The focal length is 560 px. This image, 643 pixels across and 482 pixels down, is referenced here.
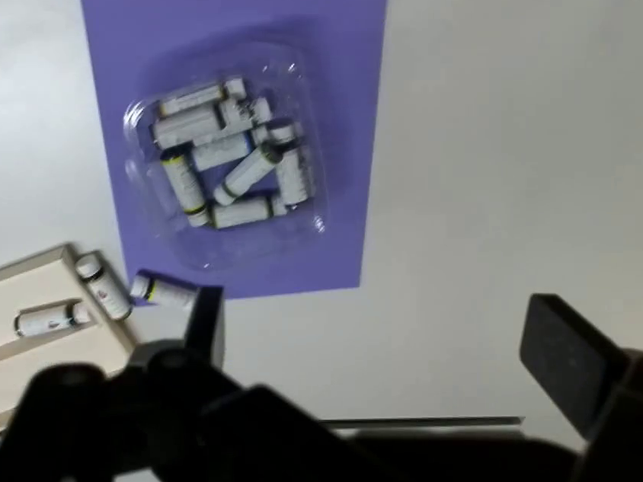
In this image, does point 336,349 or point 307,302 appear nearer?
point 307,302

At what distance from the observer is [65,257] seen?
1.767 ft

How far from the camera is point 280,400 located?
95mm

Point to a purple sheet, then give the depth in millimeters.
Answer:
(350,221), 607 millimeters

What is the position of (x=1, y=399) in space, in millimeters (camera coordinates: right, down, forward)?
(-375, 186, 624)

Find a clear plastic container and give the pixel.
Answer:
(247, 247)

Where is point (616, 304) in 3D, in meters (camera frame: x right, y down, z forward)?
(0.385, 0.084, 0.770)

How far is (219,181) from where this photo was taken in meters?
0.535

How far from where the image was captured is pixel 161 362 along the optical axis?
0.363ft

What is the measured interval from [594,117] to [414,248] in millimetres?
226

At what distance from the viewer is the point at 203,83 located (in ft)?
1.596

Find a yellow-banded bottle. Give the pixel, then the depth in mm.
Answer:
(163, 292), 576 mm

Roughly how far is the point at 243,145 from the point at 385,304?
0.279 meters

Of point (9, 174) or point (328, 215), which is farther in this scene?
point (328, 215)

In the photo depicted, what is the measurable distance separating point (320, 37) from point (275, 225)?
7.38 inches

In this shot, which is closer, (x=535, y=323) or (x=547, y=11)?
(x=535, y=323)

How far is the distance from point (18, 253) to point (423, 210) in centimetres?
42.5

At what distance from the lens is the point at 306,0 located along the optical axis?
48.0 cm

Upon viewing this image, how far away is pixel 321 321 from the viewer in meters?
0.673

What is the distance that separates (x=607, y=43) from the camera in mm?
569

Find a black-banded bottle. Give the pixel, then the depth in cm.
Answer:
[49, 319], 56.0 cm
